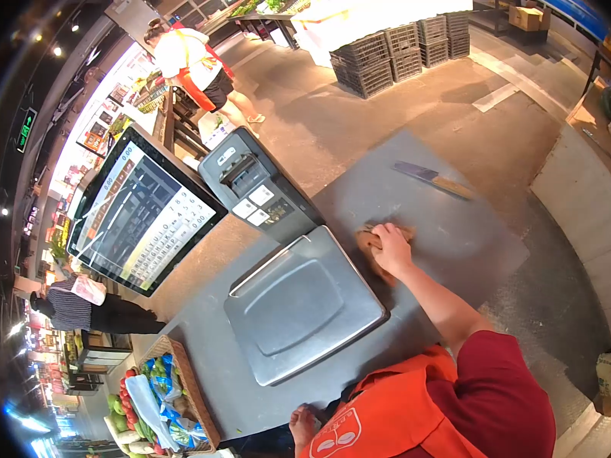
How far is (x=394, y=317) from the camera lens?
502mm

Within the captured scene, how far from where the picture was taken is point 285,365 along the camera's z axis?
1.525ft

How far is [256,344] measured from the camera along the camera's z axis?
1.676ft

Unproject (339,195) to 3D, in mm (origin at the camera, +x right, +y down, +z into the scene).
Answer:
(99, -100, 692)

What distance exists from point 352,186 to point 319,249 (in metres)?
0.252

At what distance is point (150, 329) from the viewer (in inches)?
48.59

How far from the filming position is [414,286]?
396 mm

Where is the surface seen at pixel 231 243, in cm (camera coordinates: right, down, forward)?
(-56.7, 10.8, 174.5)

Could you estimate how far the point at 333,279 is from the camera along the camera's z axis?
19.64 inches

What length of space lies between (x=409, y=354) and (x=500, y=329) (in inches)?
33.56

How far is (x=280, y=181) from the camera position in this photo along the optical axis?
416mm

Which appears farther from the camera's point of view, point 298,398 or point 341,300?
point 298,398

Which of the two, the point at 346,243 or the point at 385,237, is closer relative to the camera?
the point at 385,237

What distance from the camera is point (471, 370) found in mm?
189

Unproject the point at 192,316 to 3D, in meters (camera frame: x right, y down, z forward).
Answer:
(-0.434, 0.320, 0.770)

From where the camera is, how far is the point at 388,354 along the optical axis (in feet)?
1.577

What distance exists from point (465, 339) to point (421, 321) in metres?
0.205

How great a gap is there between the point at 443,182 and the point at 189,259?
6.297ft

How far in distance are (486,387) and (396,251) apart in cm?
33.4

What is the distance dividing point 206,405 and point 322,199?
826mm
